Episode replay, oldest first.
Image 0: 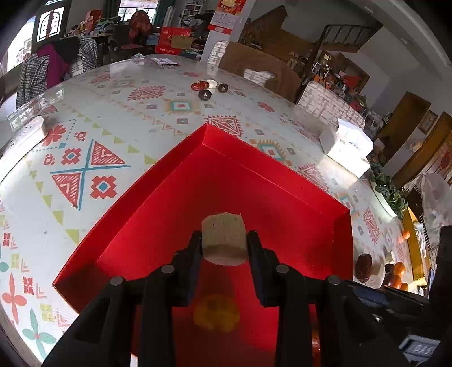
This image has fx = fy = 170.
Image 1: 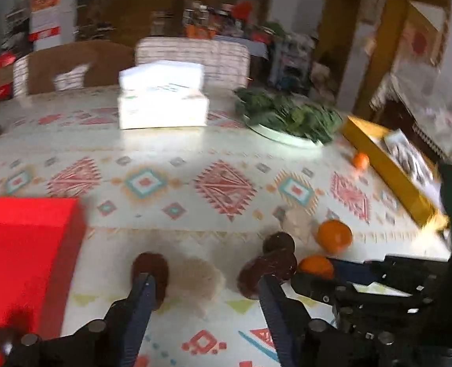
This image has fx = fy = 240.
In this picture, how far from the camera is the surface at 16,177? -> 23.8 cm
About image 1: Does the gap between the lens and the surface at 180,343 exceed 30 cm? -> No
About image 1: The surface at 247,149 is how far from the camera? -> 36.6 cm
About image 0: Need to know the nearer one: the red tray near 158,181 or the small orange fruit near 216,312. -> The small orange fruit
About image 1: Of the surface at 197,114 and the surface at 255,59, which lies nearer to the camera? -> The surface at 197,114
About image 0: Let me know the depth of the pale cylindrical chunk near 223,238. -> 9.9 cm
